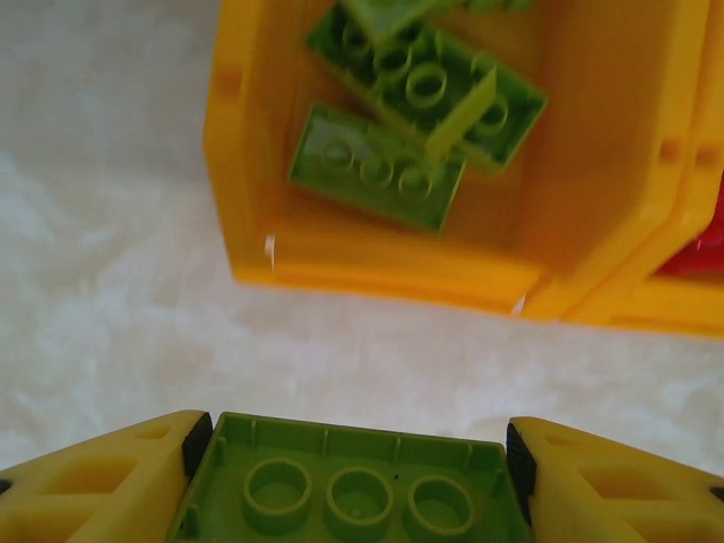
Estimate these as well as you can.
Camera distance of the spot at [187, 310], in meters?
0.189 m.
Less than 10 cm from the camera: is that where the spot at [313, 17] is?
No.
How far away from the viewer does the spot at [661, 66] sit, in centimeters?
11.4 cm.
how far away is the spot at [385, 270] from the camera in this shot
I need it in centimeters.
15.1 cm.
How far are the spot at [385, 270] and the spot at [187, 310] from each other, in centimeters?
9.1 cm.
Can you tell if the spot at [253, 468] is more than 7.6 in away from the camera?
No.
